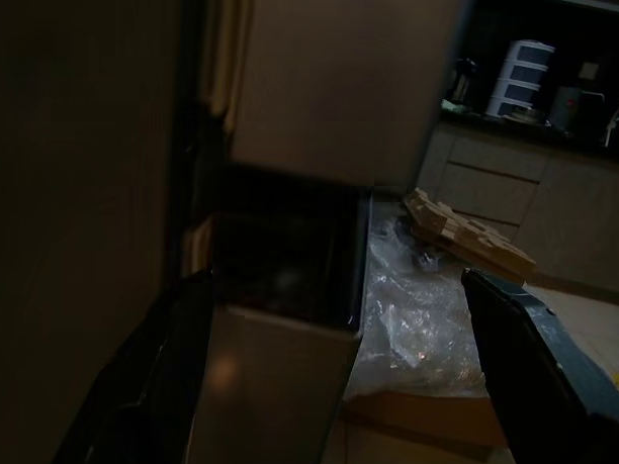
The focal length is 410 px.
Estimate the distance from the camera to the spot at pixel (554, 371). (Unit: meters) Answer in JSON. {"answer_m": 0.068}
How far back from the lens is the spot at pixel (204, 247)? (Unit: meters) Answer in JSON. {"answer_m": 0.108}
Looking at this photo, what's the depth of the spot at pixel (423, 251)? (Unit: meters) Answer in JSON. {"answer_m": 1.053}
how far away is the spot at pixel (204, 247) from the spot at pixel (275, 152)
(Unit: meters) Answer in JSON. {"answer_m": 0.033}
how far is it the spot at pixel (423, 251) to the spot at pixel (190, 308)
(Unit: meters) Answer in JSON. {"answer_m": 1.019}
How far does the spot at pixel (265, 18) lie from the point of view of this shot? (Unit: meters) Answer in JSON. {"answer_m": 0.088}
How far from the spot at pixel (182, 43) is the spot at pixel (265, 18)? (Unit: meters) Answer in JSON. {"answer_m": 0.020}
